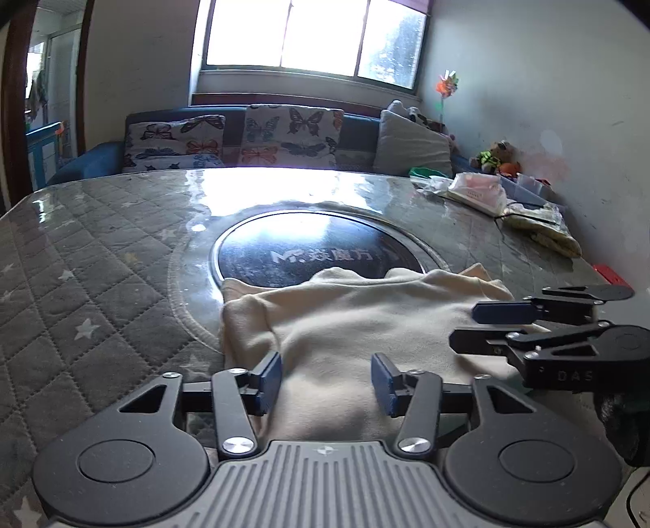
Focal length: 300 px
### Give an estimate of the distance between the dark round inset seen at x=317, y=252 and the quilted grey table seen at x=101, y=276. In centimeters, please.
23.7 centimeters

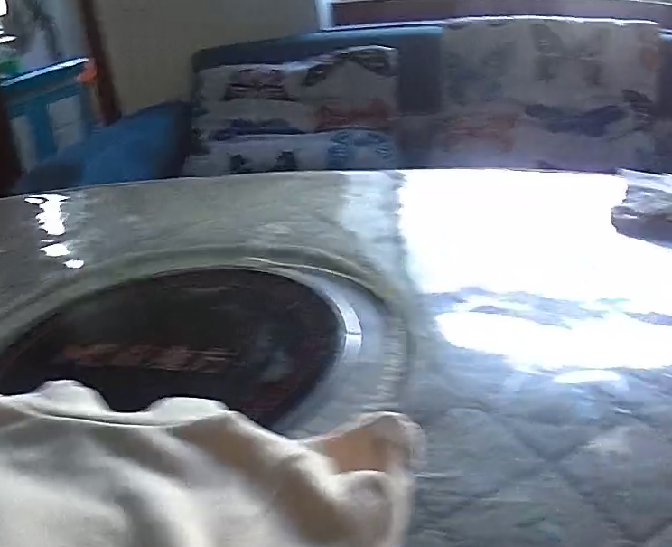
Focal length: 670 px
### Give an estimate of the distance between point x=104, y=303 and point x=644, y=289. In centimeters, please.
36.5 centimeters

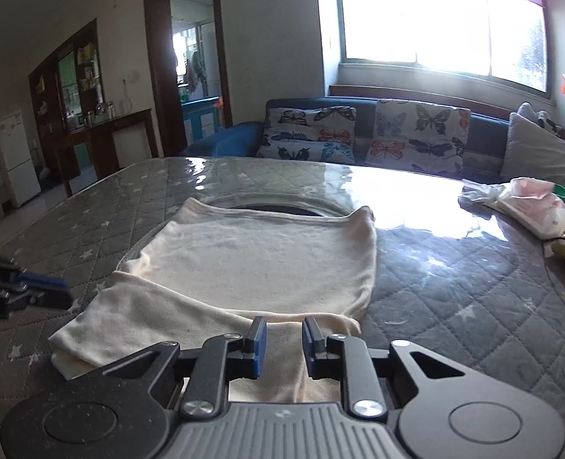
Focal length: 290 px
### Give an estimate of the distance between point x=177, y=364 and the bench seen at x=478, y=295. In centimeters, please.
29.1 centimeters

